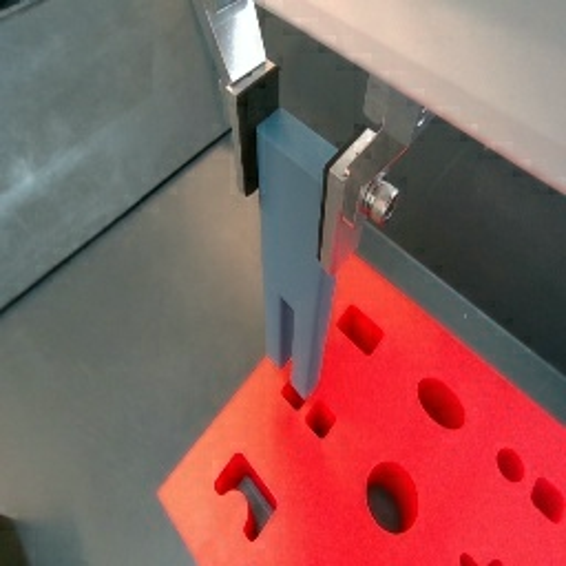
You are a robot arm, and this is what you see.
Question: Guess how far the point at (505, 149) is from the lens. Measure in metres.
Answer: 0.068 m

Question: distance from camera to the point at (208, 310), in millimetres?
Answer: 374 mm

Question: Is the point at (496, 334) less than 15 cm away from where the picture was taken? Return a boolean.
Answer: False

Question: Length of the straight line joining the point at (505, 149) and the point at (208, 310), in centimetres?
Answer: 33.1 cm

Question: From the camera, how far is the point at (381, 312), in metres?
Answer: 0.306 m

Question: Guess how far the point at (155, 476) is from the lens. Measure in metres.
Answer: 0.298 m

